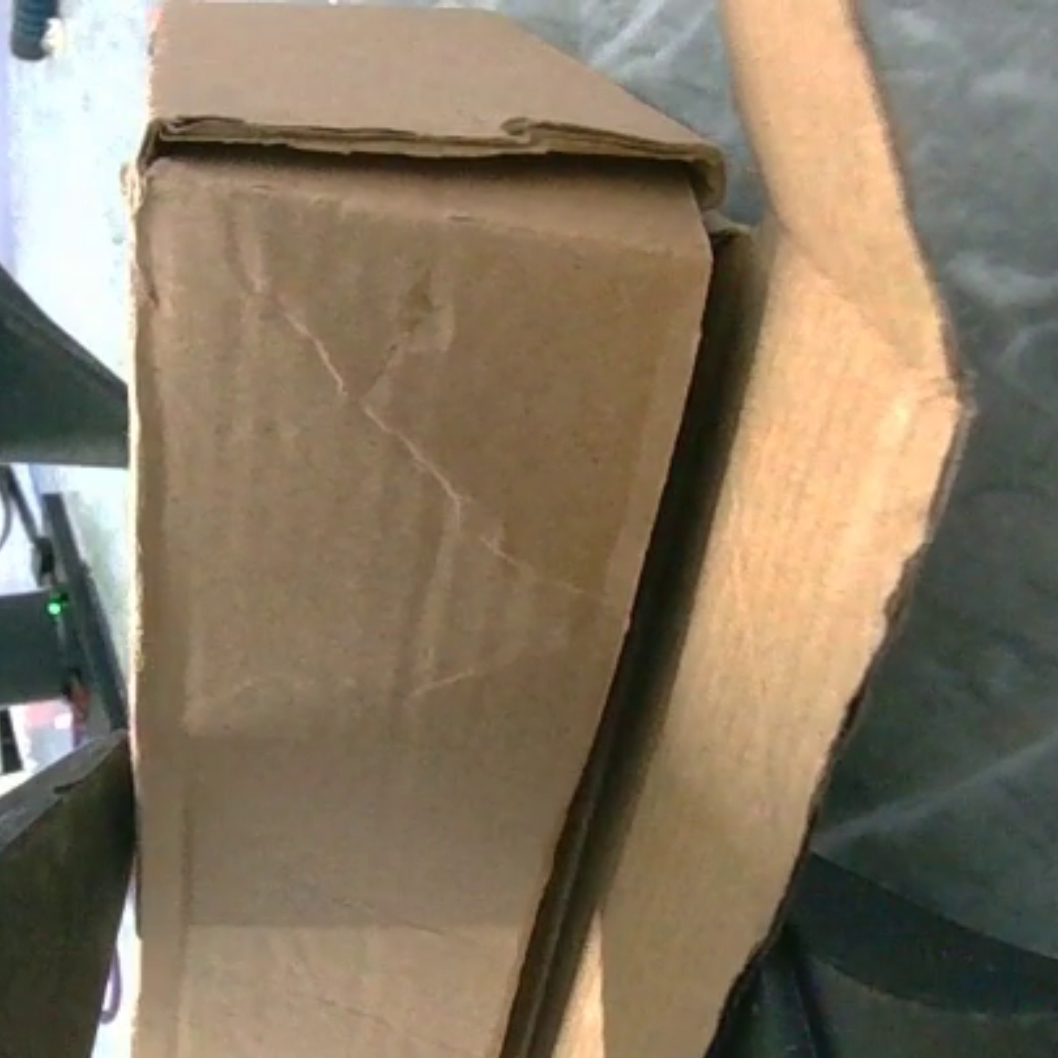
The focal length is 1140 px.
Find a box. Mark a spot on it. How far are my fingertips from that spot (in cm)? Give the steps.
Where the fingertips would meet: at (371, 764), depth ≈ 14.9 cm
Box: at (421, 241), depth ≈ 8.6 cm
Ahead = object depth - fingertip depth = 8.6 - 14.9 = -6.3 cm
Right of the fingertips ≈ 0.6 cm
Down from the fingertips ≈ -4.7 cm
Straight-line distance = √(ahead² + right² + down²) = √((-6.3)² + 0.6² + (-4.7)²) = 7.9 cm
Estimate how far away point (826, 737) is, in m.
0.073
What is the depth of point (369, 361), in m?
0.091
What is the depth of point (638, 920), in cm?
10.6
